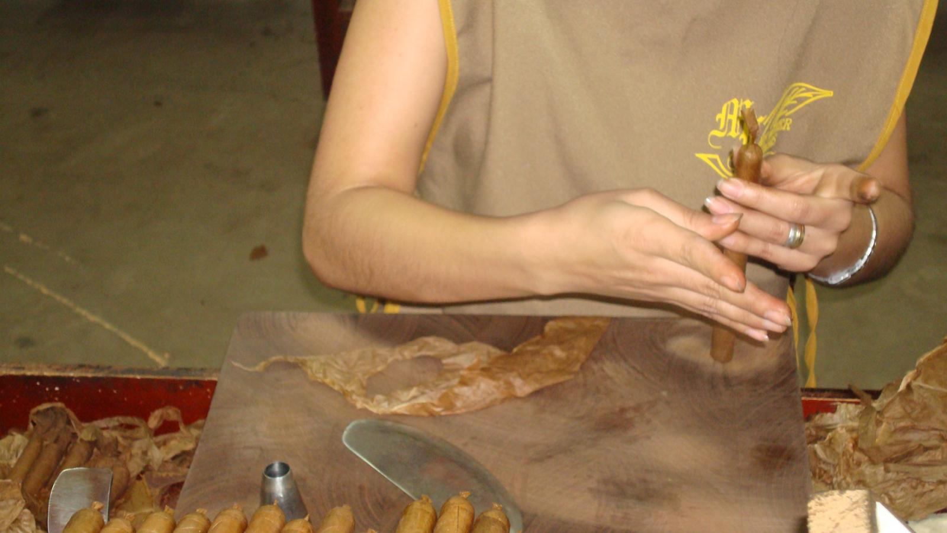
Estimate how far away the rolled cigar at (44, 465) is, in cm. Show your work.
Edges: (64, 429), (31, 509)
Actual span ~ 10.6 cm
Span in the image = sqrt((64 - 31)**2 + (509 - 429)**2) = 87 px
Focal length ~ 850 px
Depth = focal length * actual span / span in the image = 850 * 10.6 / 87 = 103.6 cm
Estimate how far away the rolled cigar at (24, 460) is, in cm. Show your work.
Edges: (39, 434), (14, 481)
Actual span ~ 6.6 cm
Span in the image = sqrt((39 - 14)**2 + (481 - 434)**2) = 53 px
Depth = focal length * actual span / span in the image = 850 * 6.6 / 53 = 105.8 cm
